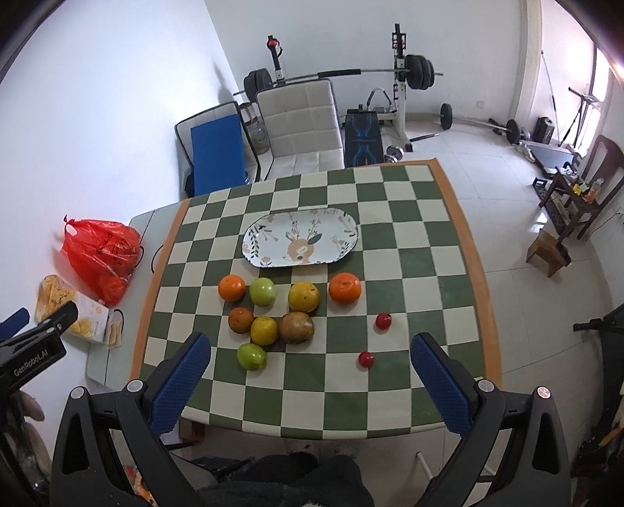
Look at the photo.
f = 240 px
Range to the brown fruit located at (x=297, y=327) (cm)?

Maybe 42.3 centimeters.

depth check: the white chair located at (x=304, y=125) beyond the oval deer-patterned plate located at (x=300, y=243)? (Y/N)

Y

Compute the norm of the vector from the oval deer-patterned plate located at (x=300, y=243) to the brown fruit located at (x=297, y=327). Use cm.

Best guess: 21.7 centimeters.

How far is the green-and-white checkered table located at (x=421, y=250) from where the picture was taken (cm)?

50.5 centimeters.

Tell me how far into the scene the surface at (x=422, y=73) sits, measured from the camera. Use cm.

It's 122.0 centimeters away.

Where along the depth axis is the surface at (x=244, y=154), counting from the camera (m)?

Roughly 1.227 meters from the viewpoint.

